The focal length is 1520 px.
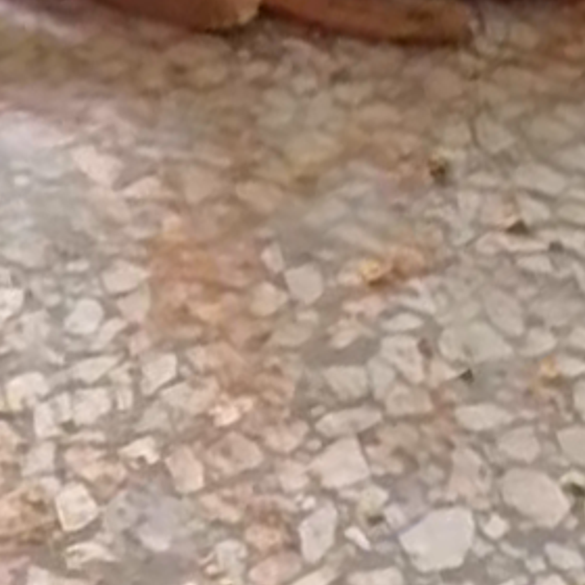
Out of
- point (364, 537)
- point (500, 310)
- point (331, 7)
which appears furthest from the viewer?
point (331, 7)

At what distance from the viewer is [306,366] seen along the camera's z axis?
59.7cm

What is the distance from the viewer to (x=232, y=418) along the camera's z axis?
0.586m

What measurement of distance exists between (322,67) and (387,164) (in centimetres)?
7.4

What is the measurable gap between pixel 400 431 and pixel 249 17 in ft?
0.812

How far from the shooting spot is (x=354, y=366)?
599 mm

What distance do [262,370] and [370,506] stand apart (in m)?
0.076

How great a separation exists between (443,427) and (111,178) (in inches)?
7.74

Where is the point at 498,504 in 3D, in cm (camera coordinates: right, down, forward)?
(7.4, 7.7, 55.2)

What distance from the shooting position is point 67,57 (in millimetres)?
727

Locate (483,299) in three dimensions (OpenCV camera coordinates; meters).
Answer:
(0.078, 0.003, 0.620)

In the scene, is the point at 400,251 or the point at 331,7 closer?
the point at 400,251

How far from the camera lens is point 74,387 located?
1.963ft

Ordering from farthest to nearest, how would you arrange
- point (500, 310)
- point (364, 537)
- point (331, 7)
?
point (331, 7), point (500, 310), point (364, 537)

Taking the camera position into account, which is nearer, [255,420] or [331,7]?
[255,420]

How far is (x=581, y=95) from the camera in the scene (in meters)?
0.709

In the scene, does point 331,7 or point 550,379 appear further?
point 331,7

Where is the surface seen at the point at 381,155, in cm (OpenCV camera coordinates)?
(4.0, -6.2, 68.7)

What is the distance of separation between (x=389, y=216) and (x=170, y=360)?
12.1cm

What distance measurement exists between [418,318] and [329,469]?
0.271 ft

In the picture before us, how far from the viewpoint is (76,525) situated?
21.90 inches

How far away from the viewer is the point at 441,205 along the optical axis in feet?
2.150

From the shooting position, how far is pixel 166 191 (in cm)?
67.2
